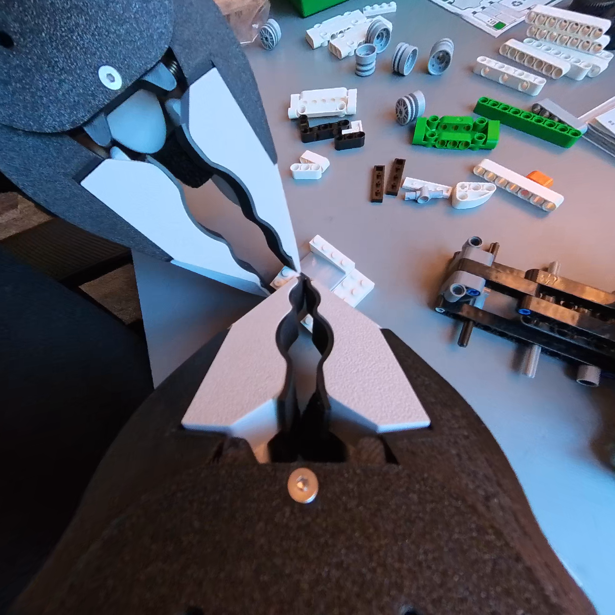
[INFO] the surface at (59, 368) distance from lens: 132 millimetres
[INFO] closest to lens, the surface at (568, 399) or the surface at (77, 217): the surface at (77, 217)
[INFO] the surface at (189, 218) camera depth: 115 millimetres
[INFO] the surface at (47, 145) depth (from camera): 84 millimetres
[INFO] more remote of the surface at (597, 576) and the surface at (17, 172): the surface at (597, 576)
